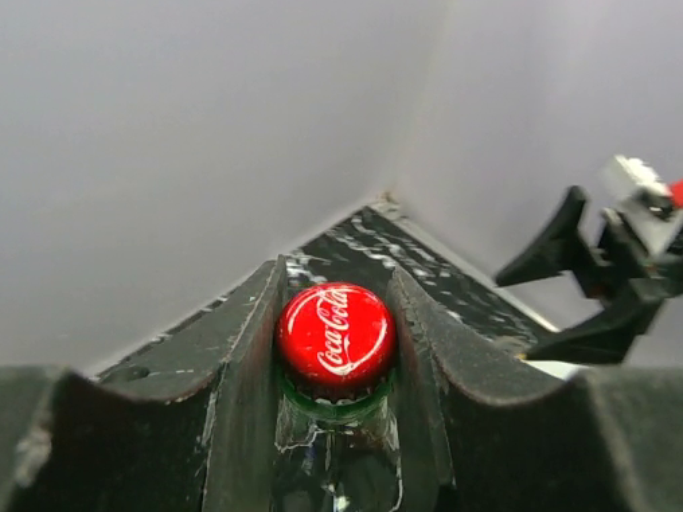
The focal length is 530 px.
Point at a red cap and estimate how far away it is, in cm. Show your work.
Position in the image: (335, 328)
Edge pixels: (277, 339), (394, 339)
Apparent size = 394 - 277 = 117 px
Physical size ~ 2.6 cm
Depth = focal length * physical size / apparent size = 530 * 2.6 / 117 = 11.8 cm
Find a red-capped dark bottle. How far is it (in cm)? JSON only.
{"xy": [339, 360], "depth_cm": 11.1}
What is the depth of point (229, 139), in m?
0.744
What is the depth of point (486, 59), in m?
0.924
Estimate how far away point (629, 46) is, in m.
0.750
